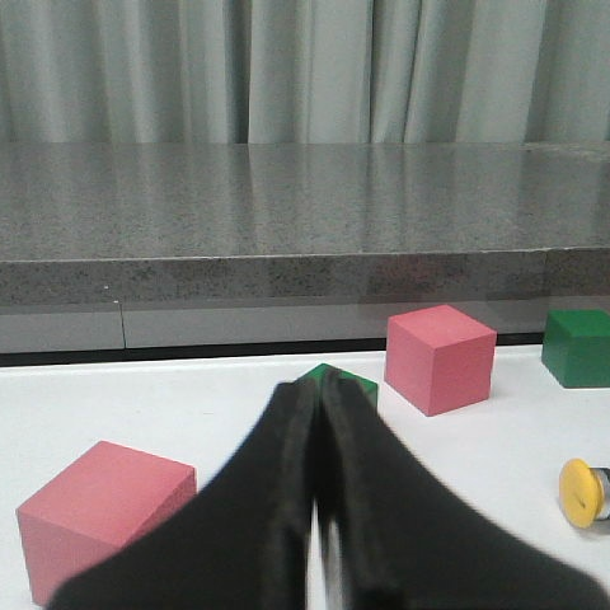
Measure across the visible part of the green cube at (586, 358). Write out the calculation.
Physical span: about 6.3 cm
Opposite edges: (586, 310), (586, 386)
Span in the image = 386 - 310 = 76 px
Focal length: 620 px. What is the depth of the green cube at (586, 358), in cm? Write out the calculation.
Distance = focal length * physical span / span in the image = 620 * 6.3 / 76 = 51.4 cm
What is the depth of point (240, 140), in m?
1.105
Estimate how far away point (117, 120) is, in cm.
107.7
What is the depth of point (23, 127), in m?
1.060
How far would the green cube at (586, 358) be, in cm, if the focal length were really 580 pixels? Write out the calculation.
Distance = focal length * physical span / span in the image = 580 * 6.3 / 76 = 48.1 cm
